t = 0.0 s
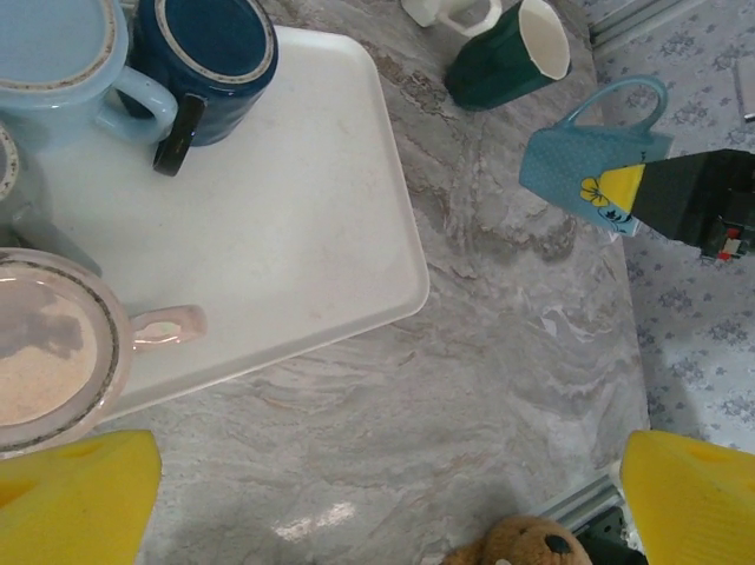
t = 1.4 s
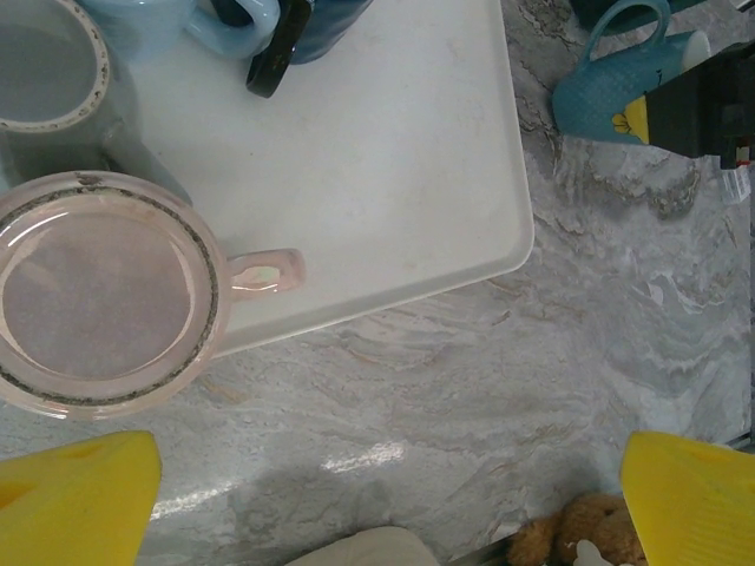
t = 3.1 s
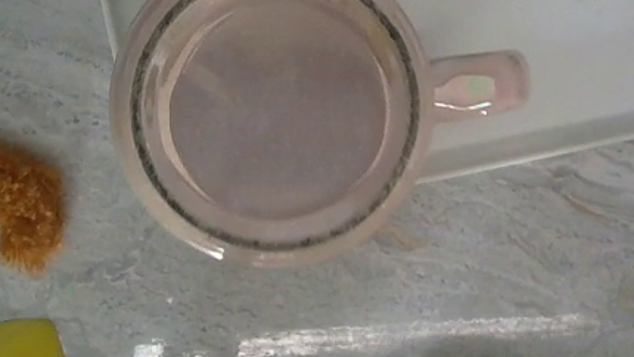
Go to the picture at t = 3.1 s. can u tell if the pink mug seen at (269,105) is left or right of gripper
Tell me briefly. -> From what I can see, left.
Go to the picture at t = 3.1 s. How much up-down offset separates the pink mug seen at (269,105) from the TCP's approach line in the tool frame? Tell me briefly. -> 1.6 centimetres up in the tool frame.
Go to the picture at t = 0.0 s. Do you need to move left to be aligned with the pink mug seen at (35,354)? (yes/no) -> yes
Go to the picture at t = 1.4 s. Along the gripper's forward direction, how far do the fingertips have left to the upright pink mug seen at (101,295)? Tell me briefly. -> Approximately 6.4 centimetres.
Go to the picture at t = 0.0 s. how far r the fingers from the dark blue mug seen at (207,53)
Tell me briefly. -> It's 26.8 centimetres.
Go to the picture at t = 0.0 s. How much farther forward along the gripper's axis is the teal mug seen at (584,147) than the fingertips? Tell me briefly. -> Estimated 30.8 centimetres.
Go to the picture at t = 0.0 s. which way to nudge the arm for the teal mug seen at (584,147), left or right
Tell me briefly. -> Right, no doubt.
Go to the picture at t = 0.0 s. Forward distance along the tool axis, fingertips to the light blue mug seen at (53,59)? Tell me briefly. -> 17.8 centimetres more.
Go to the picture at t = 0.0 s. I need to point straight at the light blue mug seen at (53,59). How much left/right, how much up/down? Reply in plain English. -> Needs 16.4 centimetres to the left and 7.4 centimetres up to point at the light blue mug seen at (53,59).
